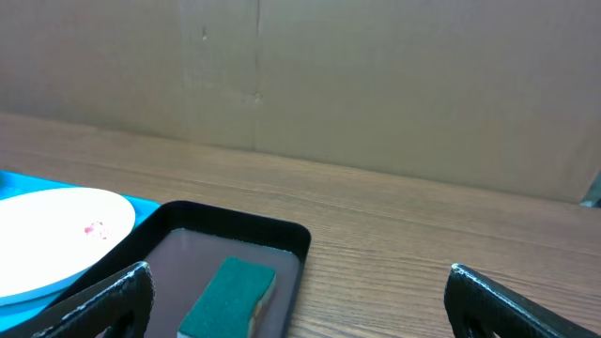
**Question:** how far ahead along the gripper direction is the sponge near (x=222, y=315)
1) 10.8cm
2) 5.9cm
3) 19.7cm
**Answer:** 1

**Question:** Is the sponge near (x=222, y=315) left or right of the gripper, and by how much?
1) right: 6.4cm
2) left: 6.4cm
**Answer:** 2

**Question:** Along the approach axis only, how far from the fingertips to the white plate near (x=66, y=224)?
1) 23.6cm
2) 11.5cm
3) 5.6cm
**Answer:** 1

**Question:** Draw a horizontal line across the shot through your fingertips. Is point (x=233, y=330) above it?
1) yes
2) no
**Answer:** 2

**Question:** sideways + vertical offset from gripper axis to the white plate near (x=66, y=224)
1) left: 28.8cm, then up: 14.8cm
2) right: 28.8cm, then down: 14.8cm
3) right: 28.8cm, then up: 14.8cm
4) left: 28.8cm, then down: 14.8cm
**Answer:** 4

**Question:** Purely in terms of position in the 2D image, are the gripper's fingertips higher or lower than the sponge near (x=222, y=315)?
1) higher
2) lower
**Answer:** 1

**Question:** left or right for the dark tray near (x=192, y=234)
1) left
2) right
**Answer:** 1

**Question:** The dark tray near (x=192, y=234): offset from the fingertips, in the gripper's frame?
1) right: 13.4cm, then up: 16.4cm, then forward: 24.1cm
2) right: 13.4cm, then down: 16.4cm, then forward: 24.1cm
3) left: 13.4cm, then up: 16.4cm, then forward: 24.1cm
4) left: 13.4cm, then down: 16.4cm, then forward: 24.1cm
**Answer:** 4

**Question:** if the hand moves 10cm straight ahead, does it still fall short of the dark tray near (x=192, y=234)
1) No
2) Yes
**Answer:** 2

